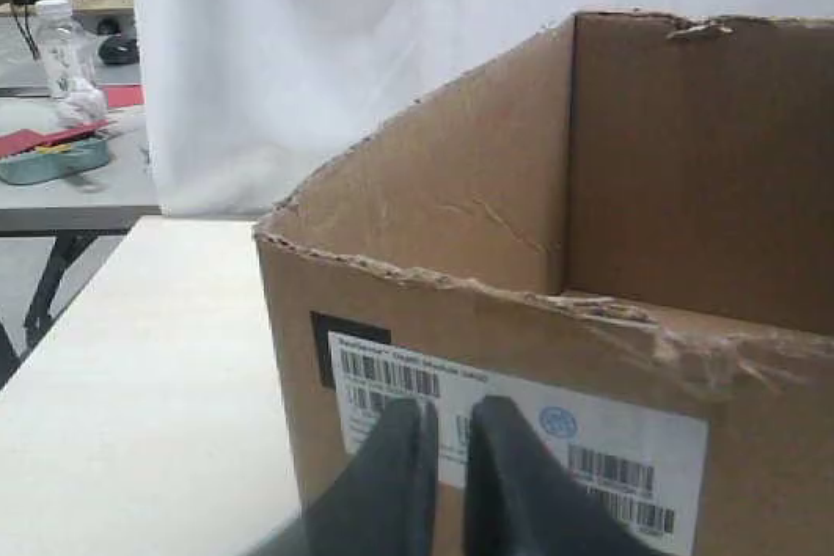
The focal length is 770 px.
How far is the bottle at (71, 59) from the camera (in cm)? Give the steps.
True size ≈ 6.2 cm
Opposite edges: (45, 67), (93, 54)
Size in the image = √((93 − 45)² + (67 − 54)²) = 50 px
Depth = focal length × true size / size in the image = 770 × 6.2 / 50 = 95.5 cm
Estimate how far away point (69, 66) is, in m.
0.987
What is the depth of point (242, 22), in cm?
62.3
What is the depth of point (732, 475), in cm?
17.4
